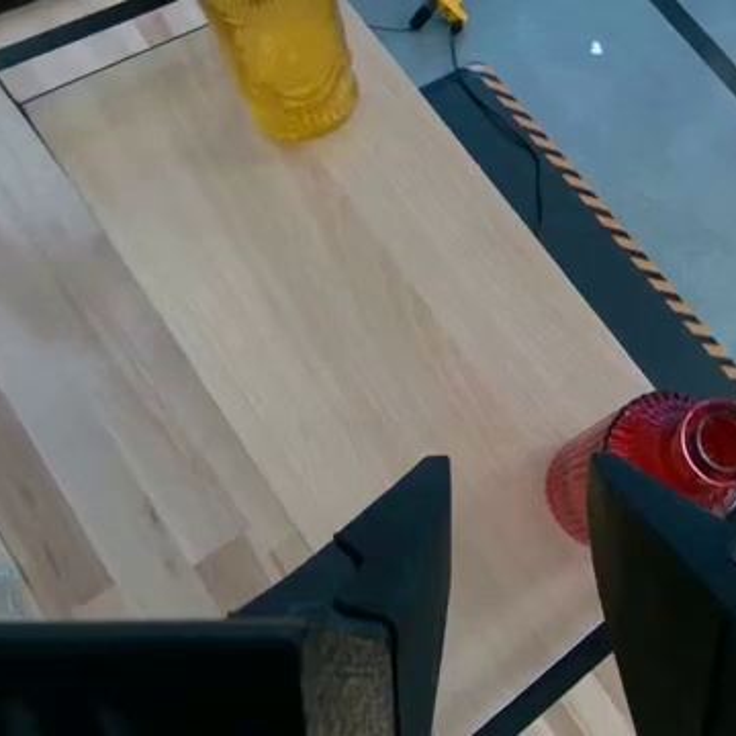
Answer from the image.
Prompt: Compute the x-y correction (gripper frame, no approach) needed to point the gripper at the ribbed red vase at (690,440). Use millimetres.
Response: 67 mm right, 46 mm down.

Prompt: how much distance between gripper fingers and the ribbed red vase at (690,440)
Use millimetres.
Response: 134 mm.

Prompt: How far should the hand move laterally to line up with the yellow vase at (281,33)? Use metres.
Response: 0.099 m left.

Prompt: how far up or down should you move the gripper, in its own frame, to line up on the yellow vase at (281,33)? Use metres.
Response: 0.096 m up.

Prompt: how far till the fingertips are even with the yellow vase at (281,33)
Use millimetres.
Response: 261 mm.

